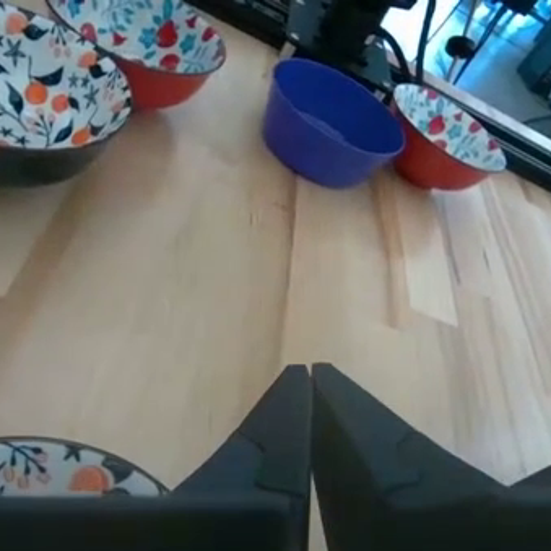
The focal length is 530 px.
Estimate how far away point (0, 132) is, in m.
0.287
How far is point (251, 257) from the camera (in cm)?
32.5
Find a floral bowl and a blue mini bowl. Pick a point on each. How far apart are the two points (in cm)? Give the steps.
Floral bowl: at (4, 95), depth ≈ 29.5 cm
Blue mini bowl: at (322, 99), depth ≈ 45.5 cm
Offset across the image ≈ 20.5 cm
Depth offset = 45.5 - 29.5 = 16.0 cm
Distance = sqrt(offset across the image^2 + depth offset^2) = sqrt(20.5^2 + 16.0^2) = 26.0 cm
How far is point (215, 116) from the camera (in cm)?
41.1
